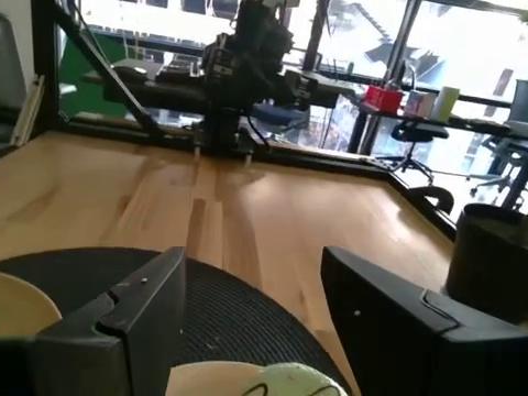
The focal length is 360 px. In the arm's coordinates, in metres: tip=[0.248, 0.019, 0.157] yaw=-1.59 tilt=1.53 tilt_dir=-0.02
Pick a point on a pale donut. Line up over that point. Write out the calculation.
Pale donut: pixel (270, 378)
Going straight down, the gripper lands: below the image
Offset right in the image ≈ 0.033 m
Offset up in the image ≈ 0.062 m
Image right, in the arm's axes = (cos(yaw), sin(yaw)) = (cos(-1.59), sin(-1.59)) = (-0.019, -1.000)
Image up, in the arm's axes = (-sin(yaw), cos(yaw)) = (1.000, -0.019)
Move = offset right × image right + offset up × image up = 0.033 × (-0.019, -1.000) + 0.062 × (1.000, -0.019) = (0.061, -0.034) m
New position = tip + move = (0.248, 0.019) + (0.061, -0.034) = (0.309, -0.015) m
Length of the move = √(0.061² + (-0.034)²) = 0.070 m
Lined up before the move (within 0.02 m)? 0.070 ≥ 0.02, so no
